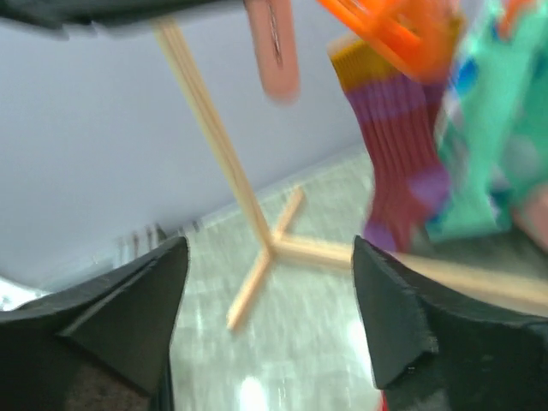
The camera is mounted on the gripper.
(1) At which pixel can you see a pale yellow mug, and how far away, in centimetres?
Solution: can't see any pale yellow mug
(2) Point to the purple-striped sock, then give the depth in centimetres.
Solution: (398, 163), 37 cm
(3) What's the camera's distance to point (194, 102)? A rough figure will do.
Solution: approx. 35 cm
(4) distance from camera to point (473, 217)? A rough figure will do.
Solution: approx. 39 cm
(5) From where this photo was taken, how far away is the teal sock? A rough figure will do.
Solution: approx. 35 cm
